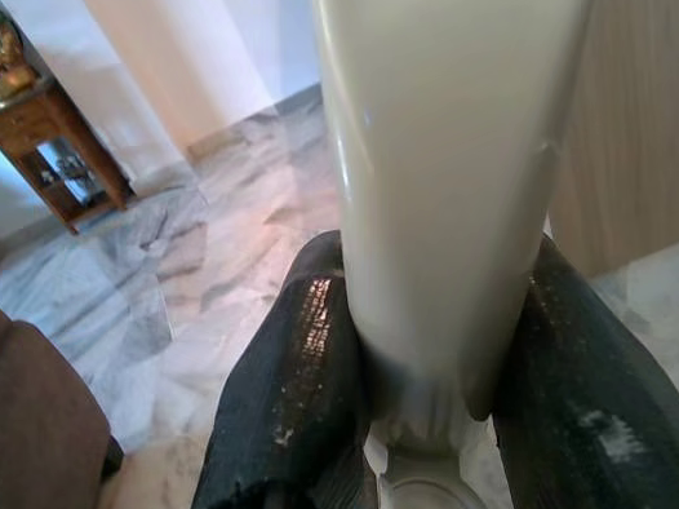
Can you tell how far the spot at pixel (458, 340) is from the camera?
approx. 62 millimeters
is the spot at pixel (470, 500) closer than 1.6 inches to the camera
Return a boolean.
false
